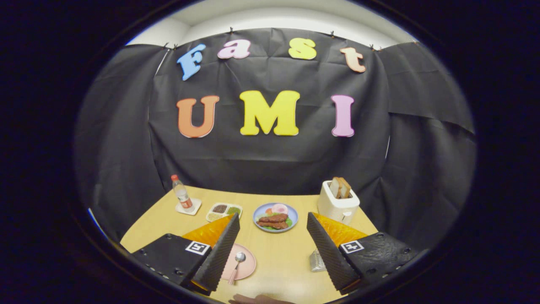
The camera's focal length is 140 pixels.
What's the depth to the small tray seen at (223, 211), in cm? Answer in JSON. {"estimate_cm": 56.6}
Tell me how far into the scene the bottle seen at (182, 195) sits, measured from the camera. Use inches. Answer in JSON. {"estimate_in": 19.3}
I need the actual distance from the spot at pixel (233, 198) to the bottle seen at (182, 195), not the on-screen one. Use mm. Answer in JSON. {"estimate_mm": 294}
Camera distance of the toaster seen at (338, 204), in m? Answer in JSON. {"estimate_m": 0.422}
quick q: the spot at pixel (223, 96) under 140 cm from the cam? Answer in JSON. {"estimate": true}
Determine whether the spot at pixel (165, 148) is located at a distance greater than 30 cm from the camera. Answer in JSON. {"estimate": true}
